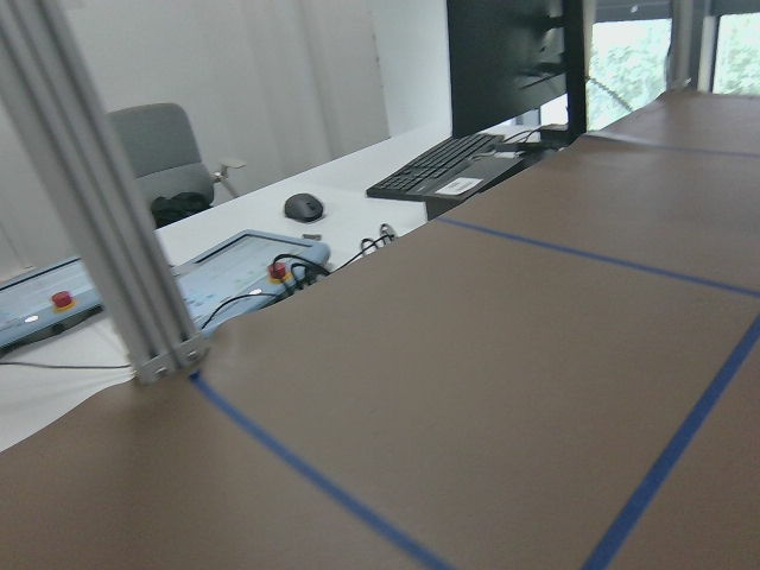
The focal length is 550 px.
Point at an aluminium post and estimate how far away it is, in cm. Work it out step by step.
Location: (113, 226)
Edges: (52, 204), (130, 170)
Apparent size = sqrt((130 - 52)**2 + (204 - 170)**2) = 85 px
Actual size ~ 6.2 cm
Depth = focal length * actual size / apparent size = 550 * 6.2 / 85 = 40.1 cm
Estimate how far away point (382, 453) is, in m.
0.37
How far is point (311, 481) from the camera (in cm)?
36.0
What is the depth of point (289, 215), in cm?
99.8
